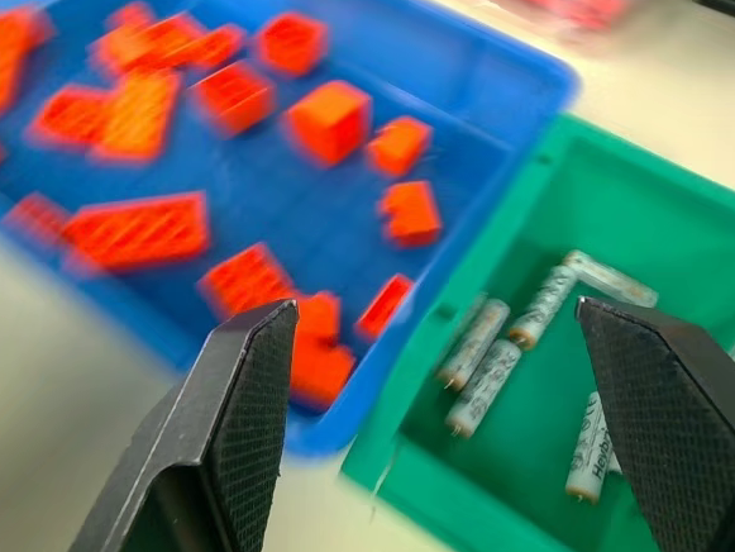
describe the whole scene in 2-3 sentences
Two open plastic bins sit side by side on a light-coloured surface. The blue one has red-orange bricks scattered in it, and the green one has several white cylindrical batteries. Two dark, textured gripper fingers reach in from the bottom and right of the frame, and parts of the image are blurry.
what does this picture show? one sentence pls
A gripper's two dark fingers are held over a blue bin of red-orange toy bricks and a green bin holding white batteries, on a pale surface.
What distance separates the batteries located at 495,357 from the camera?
around 23.2 cm
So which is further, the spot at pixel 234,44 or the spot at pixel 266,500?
the spot at pixel 234,44
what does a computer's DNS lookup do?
It translates a domain name into an IP address the computer can connect to.
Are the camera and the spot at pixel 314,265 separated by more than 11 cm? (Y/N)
Y
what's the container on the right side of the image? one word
Bin
